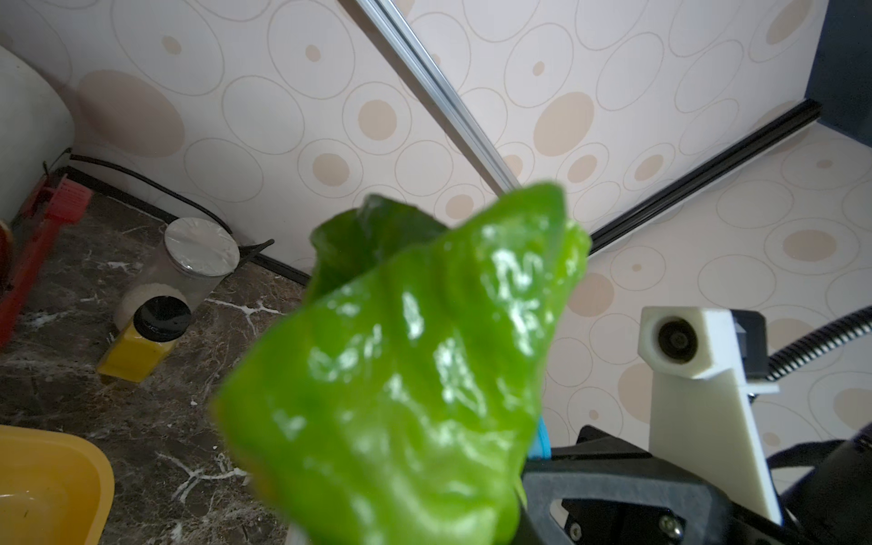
The camera sees the small yellow bottle at a depth of 29.3 cm.
The longest measurement of the small yellow bottle is around 10.7 cm.
Looking through the camera, the metal lid seen at (201, 246) is about 31.8 cm away.
